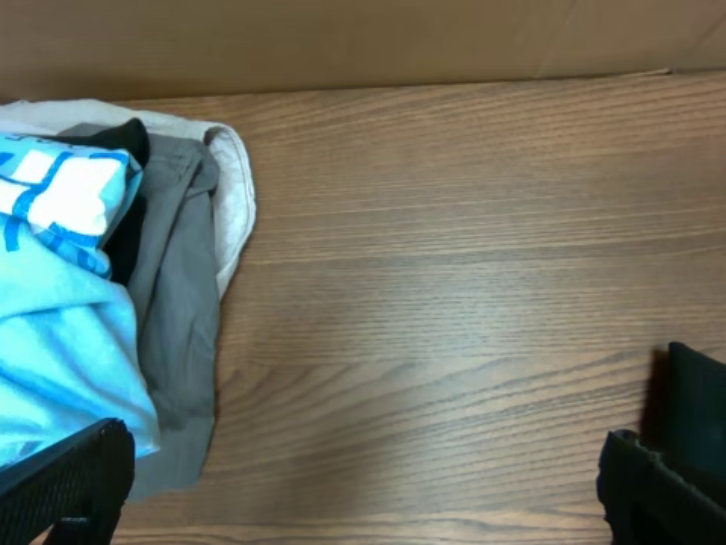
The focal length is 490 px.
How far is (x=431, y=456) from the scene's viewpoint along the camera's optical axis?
0.397 metres

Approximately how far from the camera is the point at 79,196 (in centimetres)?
25.0

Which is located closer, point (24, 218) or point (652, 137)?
point (24, 218)

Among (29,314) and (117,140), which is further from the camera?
(117,140)

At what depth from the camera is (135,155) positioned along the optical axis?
12.48 inches

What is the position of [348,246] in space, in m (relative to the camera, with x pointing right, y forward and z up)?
(-0.013, 0.434, 0.023)

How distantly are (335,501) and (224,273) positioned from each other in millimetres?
202

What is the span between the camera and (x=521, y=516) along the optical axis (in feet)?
1.268

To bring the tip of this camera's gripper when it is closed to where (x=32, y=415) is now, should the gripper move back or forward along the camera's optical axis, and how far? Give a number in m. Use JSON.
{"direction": "forward", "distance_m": 0.140}

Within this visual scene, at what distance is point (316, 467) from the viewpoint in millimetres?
398

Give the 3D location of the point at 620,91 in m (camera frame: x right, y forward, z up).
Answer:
(0.243, 0.458, 0.170)

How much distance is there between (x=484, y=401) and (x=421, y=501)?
0.311 ft

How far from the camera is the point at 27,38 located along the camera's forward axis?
372 millimetres

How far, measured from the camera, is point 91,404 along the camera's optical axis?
258 millimetres

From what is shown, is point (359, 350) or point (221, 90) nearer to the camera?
point (359, 350)

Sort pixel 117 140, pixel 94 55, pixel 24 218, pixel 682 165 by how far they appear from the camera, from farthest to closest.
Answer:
pixel 682 165, pixel 94 55, pixel 117 140, pixel 24 218

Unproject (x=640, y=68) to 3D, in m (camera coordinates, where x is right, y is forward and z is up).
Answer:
(0.263, 0.459, 0.193)

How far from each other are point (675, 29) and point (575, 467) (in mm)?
376

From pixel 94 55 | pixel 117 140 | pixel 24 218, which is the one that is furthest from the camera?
pixel 94 55

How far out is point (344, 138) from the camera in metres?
0.455

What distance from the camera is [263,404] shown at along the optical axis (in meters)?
0.408

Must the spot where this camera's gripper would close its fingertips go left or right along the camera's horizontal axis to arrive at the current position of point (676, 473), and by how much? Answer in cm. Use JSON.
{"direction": "right", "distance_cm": 4.7}

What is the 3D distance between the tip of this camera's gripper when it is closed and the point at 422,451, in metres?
0.327

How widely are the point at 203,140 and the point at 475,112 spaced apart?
245 millimetres

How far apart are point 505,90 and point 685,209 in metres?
0.195

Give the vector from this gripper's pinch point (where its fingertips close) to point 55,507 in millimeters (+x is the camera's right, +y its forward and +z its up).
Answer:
(-46, -22, -1)

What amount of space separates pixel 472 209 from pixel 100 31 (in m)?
0.328
